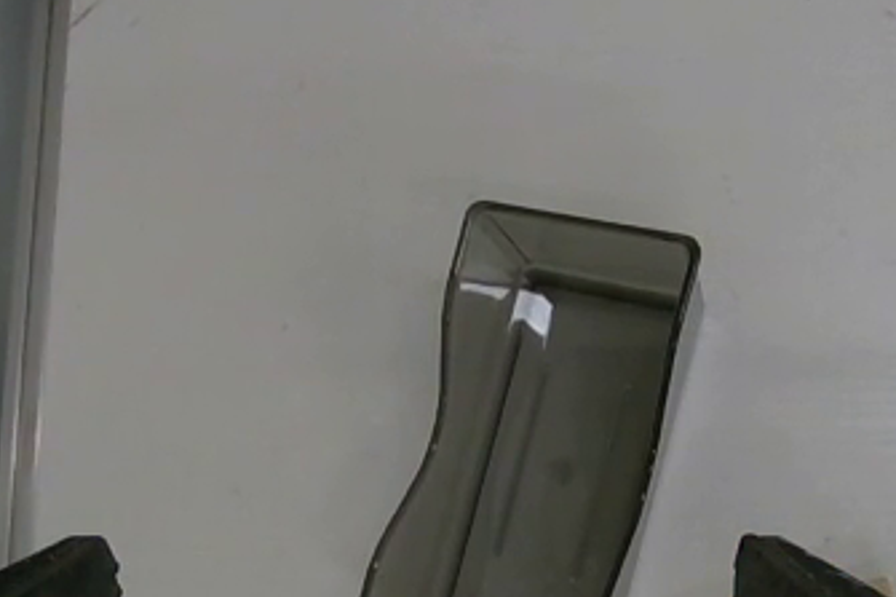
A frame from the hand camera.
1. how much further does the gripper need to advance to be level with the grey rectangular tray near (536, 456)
16.7 centimeters
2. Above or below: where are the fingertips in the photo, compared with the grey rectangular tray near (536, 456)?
below
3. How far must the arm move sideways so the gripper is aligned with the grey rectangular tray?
right 3.7 centimeters
